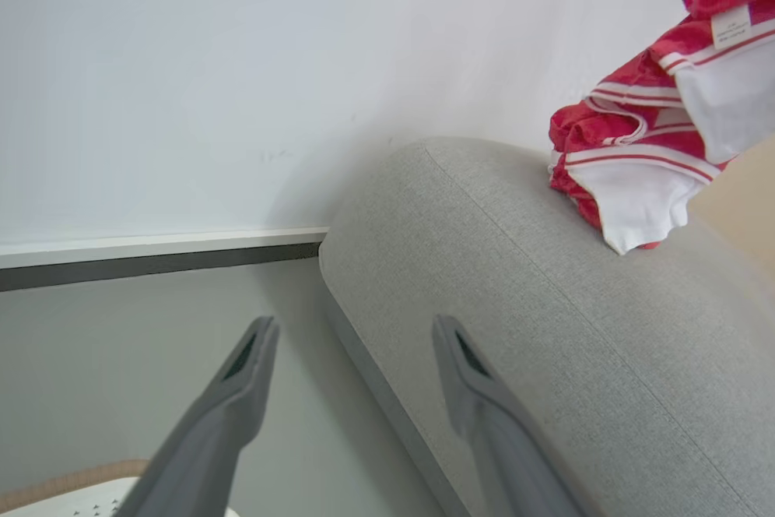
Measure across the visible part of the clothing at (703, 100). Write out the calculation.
Physical size ~ 12.3 cm
Endpoints: (651, 44), (748, 148)
Size in pixels = sqrt((748 - 651)**2 + (148 - 44)**2) = 142 px
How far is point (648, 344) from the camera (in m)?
0.321
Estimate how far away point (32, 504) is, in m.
0.229
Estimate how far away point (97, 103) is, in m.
0.354
